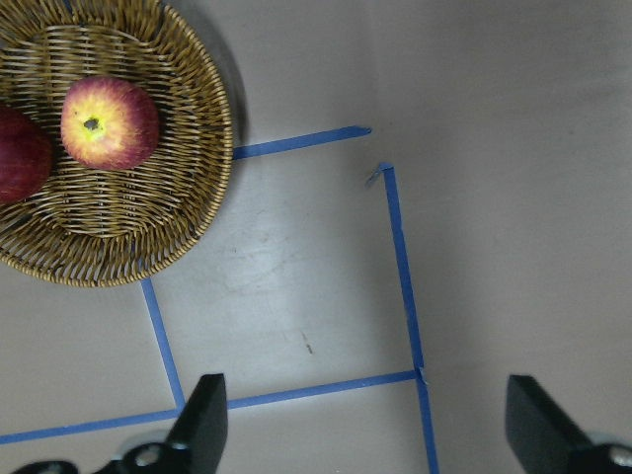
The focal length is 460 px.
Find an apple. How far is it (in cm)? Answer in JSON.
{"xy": [111, 123], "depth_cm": 32.4}
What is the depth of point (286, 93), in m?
0.385
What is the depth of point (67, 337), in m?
0.431
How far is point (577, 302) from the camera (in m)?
0.424
